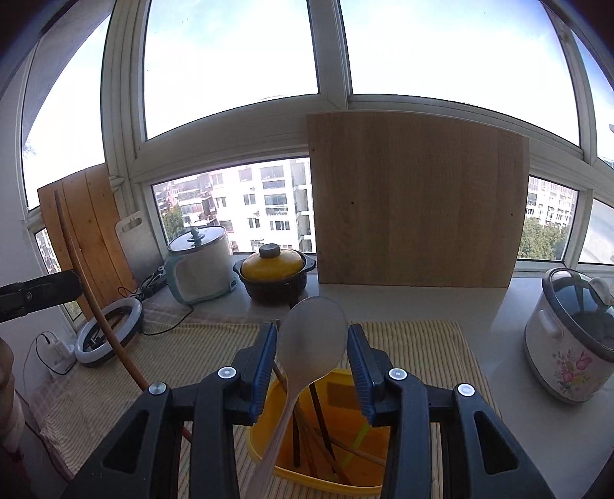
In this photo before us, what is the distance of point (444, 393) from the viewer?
69 mm

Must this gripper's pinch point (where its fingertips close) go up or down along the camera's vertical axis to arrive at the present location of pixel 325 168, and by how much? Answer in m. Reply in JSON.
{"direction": "up", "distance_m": 0.251}

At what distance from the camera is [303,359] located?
0.399 feet

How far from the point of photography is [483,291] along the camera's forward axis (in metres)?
0.498

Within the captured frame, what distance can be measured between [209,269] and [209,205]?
0.260 metres

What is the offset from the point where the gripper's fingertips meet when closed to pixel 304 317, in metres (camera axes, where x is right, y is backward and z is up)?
(-0.003, -0.001, 0.008)

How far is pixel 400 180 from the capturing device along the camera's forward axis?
45.8 cm

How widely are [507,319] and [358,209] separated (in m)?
0.448

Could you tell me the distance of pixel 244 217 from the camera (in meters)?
0.692

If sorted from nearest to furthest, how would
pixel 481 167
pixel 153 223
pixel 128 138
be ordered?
pixel 481 167 → pixel 128 138 → pixel 153 223

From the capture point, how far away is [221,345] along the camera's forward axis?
43.3 cm

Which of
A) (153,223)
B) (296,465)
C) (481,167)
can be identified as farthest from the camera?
(153,223)

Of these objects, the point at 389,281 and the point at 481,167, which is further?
the point at 389,281

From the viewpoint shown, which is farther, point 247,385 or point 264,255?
point 264,255

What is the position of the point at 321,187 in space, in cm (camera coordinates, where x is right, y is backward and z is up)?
(2.8, -50.4, 17.6)

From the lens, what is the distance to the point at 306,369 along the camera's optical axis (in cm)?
12.0

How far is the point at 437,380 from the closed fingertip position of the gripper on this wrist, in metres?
0.317

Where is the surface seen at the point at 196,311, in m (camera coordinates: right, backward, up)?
(-0.282, -0.538, -0.111)

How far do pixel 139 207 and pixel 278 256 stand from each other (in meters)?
0.581

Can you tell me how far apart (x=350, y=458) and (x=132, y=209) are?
926 mm

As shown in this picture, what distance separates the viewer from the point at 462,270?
1.672ft

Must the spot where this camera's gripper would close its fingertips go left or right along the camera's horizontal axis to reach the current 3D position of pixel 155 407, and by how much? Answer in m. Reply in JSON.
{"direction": "left", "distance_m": 0.052}

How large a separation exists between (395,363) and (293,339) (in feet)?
1.017

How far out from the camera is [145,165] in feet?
1.921

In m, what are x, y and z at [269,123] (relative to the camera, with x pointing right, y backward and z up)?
(-0.092, -0.482, 0.340)

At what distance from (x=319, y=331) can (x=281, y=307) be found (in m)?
0.419

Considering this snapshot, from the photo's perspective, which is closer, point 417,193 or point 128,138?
point 417,193
